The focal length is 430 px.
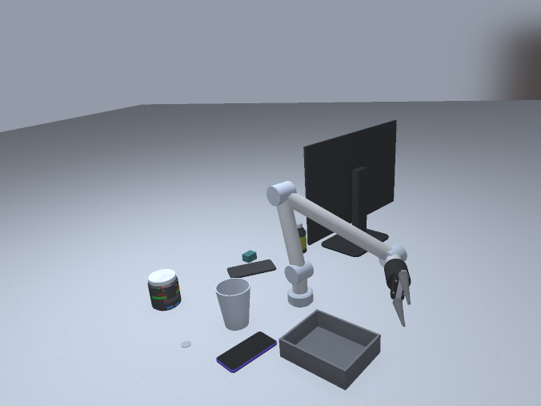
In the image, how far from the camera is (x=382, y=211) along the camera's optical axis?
1.85 meters

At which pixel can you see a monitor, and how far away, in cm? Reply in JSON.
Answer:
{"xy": [350, 182], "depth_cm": 147.5}

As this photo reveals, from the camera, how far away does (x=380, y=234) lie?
5.248 ft

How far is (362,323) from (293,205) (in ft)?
1.17

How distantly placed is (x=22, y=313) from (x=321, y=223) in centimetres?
92.0

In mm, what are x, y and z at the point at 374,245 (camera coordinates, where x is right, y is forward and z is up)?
(289, 1185, -118)

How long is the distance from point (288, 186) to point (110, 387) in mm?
639

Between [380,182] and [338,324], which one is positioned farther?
[380,182]

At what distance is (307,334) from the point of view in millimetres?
1072

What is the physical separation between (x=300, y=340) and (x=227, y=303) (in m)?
0.20

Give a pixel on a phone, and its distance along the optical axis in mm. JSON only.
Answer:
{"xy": [246, 351], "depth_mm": 1019}

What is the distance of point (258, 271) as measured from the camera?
139.9 cm

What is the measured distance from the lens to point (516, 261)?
1.35m

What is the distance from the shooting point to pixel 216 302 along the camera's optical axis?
1253 mm

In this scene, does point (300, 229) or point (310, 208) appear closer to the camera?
point (310, 208)

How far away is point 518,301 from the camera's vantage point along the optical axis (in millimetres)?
1145

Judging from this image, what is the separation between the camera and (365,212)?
152.9cm

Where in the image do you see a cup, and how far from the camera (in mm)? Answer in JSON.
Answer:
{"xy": [234, 303], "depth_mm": 1078}

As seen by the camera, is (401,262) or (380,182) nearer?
(401,262)

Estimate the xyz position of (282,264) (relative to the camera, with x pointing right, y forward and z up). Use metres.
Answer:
(0.043, 1.447, -0.209)
